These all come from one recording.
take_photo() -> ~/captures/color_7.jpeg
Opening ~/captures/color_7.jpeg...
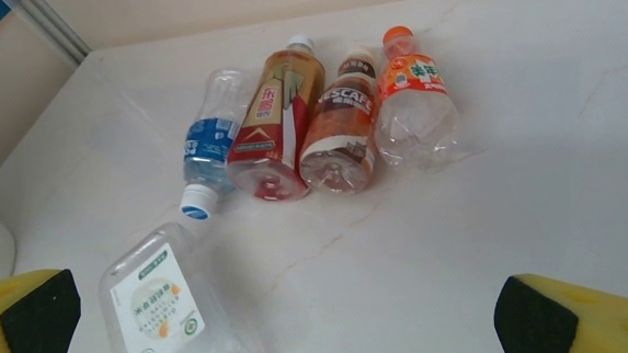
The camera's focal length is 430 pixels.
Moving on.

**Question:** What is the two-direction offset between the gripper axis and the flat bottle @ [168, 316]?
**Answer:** 83 mm left, 177 mm down.

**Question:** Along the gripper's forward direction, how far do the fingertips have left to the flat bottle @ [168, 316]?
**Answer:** 146 mm.

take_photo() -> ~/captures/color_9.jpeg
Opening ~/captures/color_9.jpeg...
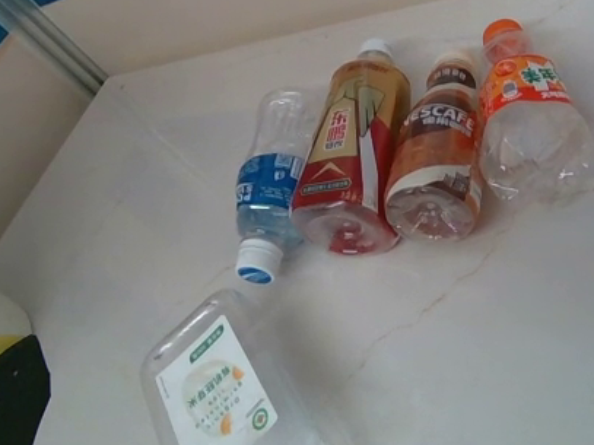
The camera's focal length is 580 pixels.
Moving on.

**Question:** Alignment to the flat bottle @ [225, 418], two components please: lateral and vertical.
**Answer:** 54 mm left, 198 mm down.

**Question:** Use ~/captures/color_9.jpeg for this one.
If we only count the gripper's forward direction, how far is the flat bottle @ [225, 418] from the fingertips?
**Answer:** 151 mm.

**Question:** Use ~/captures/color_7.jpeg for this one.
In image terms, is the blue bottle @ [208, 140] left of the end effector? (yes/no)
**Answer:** Yes.

